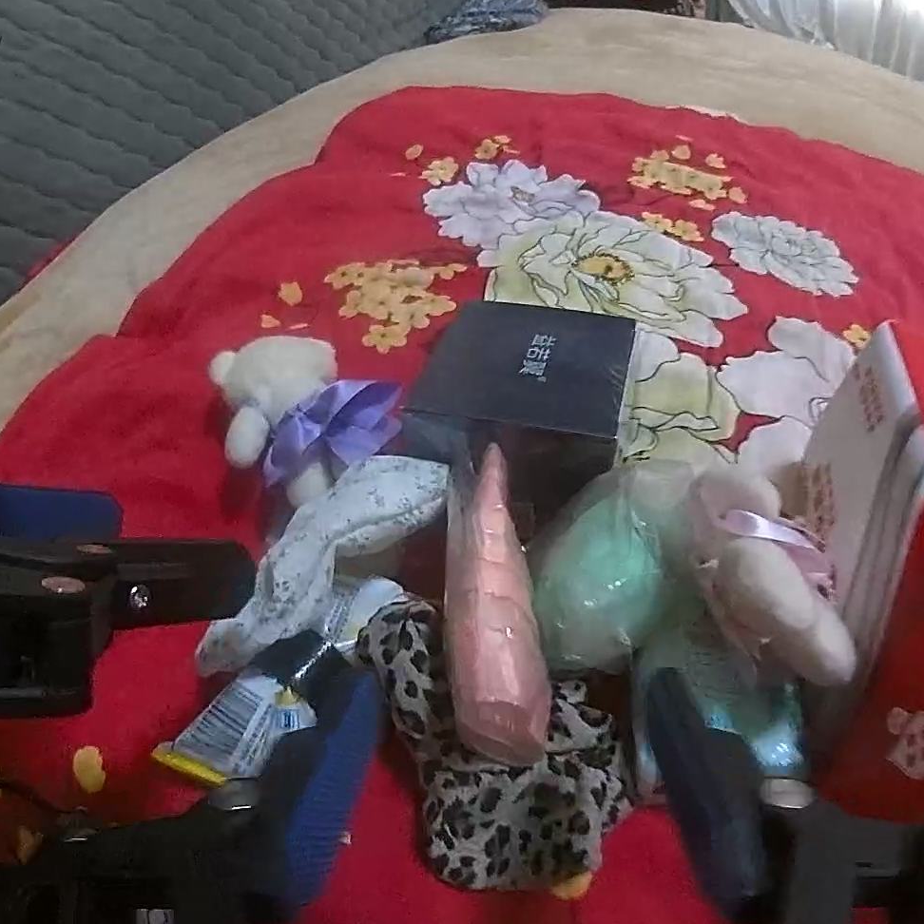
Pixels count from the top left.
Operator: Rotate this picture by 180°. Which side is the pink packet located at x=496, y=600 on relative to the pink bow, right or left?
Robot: right
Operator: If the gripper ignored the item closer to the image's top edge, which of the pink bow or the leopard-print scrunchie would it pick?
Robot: the leopard-print scrunchie
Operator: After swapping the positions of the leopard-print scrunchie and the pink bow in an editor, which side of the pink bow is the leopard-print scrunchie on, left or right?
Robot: right
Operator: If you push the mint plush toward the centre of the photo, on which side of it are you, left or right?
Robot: right
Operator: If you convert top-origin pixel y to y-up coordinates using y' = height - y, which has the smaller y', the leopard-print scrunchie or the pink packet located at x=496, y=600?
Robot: the leopard-print scrunchie
